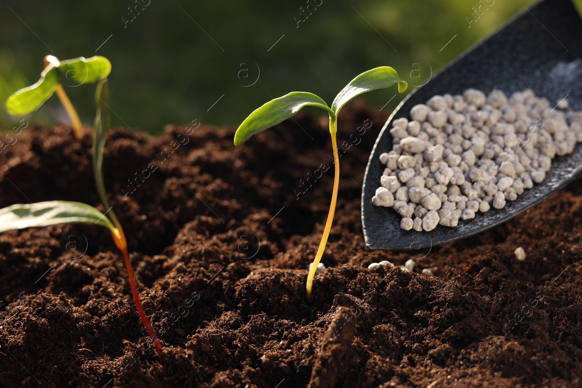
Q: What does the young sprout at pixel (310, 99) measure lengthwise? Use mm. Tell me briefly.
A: Maybe 56 mm.
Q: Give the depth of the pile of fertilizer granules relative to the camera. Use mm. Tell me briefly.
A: Its depth is about 214 mm.
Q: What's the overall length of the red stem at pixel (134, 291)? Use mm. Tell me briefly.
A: About 33 mm, I think.
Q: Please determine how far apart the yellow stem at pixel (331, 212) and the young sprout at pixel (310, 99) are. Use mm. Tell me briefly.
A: Looks like 30 mm.
